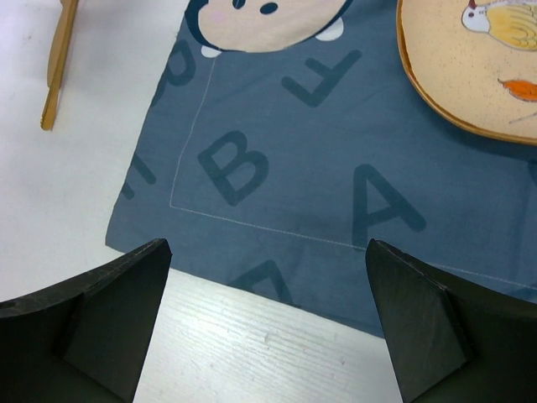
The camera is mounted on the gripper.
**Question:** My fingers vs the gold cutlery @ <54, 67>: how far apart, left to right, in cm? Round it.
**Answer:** For the gold cutlery @ <54, 67>: 22 cm to the left.

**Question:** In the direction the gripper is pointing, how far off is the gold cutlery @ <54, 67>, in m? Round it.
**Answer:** I'd say 0.24 m.

